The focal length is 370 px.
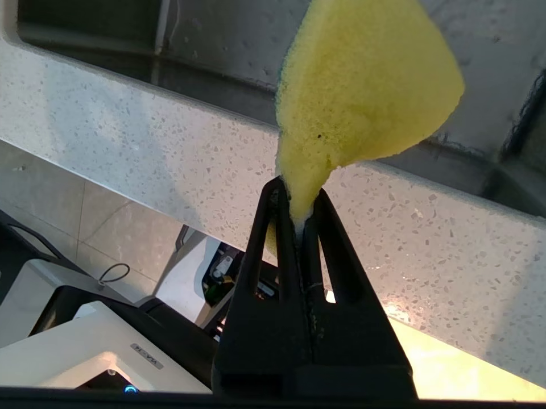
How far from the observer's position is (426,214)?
0.818ft

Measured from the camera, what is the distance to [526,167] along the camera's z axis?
355 millimetres

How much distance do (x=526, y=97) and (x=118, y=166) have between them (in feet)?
1.388

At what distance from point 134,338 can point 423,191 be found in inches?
13.28

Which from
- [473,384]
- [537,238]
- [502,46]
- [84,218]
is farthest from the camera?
[84,218]

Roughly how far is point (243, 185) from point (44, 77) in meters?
0.222

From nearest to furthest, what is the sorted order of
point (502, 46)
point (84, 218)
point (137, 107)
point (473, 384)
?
1. point (137, 107)
2. point (502, 46)
3. point (473, 384)
4. point (84, 218)

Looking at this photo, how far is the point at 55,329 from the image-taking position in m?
0.337

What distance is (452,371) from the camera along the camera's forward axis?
3.709ft

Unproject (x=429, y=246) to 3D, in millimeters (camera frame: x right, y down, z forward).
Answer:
(106, 29, 253)

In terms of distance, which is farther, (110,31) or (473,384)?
(473,384)

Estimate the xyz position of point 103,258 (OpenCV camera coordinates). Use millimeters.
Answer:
(-781, 248, 1626)

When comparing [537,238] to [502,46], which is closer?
[537,238]

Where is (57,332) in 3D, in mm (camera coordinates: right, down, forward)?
(-207, 123, 336)

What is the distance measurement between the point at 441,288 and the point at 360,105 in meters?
0.196

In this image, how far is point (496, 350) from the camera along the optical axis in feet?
0.829

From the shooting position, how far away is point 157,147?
12.03 inches

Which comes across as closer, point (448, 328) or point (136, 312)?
point (448, 328)

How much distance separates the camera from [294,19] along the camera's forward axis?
46.3cm

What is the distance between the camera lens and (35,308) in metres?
0.407

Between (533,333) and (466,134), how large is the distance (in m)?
0.249

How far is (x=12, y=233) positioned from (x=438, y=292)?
0.477m

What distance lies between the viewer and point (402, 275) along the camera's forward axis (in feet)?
0.865
